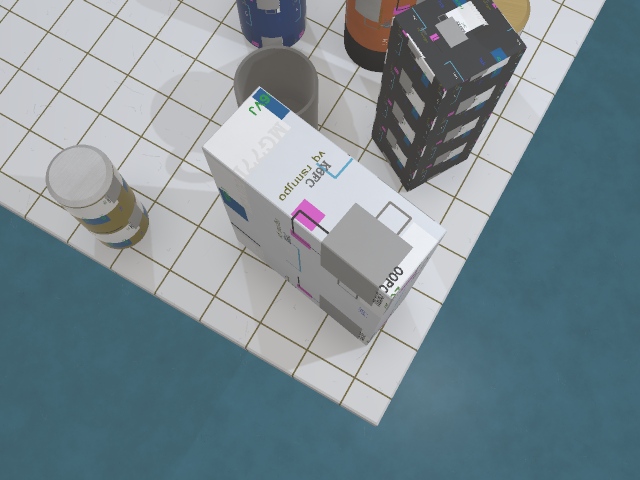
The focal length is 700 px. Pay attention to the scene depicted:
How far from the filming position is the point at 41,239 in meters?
1.435

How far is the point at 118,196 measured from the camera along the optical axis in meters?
0.579

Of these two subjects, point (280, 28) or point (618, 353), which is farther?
point (618, 353)

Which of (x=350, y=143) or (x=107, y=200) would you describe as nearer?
(x=107, y=200)

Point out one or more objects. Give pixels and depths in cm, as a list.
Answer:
- can (97,196): 55.1 cm

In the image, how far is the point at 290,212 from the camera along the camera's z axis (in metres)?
0.450

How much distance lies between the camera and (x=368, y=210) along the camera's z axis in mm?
451

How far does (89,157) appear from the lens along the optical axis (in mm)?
557

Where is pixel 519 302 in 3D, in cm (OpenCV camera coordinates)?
(39.8, 12.5, 140.5)

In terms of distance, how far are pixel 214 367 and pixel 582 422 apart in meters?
0.713

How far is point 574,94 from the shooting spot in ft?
5.024

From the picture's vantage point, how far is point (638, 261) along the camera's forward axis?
56.28 inches

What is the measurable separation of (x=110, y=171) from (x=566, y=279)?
3.592 ft

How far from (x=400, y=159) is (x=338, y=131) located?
8.4 centimetres

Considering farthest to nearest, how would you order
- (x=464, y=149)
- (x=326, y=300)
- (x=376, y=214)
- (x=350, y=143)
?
(x=350, y=143) → (x=464, y=149) → (x=326, y=300) → (x=376, y=214)

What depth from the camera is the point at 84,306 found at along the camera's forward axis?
4.585 ft

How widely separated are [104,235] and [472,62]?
34.7 centimetres

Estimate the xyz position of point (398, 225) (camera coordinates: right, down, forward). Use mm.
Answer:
(50, -9, 448)
